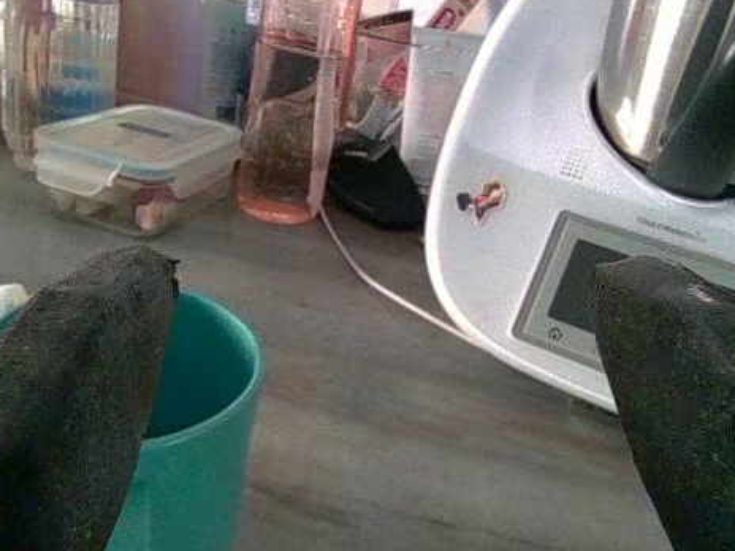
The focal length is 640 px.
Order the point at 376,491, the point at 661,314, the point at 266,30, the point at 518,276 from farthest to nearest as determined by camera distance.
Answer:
the point at 266,30 → the point at 518,276 → the point at 376,491 → the point at 661,314

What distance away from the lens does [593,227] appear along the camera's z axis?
0.378 metres

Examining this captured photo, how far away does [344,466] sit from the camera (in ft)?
0.959

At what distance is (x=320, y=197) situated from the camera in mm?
531

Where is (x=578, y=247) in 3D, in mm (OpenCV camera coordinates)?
(121, -17, 375)

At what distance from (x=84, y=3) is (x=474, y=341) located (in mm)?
380

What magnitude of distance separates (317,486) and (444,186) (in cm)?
20.3

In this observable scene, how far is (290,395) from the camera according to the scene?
32.8 centimetres

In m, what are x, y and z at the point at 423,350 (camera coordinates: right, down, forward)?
(0.033, 0.044, 0.390)

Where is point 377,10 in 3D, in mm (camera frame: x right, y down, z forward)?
(10, -266, 630)

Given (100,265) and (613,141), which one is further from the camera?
(613,141)

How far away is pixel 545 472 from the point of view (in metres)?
0.317

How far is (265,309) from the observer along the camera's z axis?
395 mm

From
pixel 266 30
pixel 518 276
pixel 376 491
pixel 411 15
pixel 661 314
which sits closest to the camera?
pixel 661 314

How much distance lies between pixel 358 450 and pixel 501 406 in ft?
0.307

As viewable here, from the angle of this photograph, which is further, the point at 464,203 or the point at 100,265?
the point at 464,203

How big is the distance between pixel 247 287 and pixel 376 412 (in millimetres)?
132

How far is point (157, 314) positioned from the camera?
0.087 m

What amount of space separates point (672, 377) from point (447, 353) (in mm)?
313

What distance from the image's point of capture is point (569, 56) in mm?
433

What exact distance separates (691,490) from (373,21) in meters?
0.539

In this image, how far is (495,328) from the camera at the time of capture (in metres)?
0.363

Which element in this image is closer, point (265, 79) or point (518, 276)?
point (518, 276)
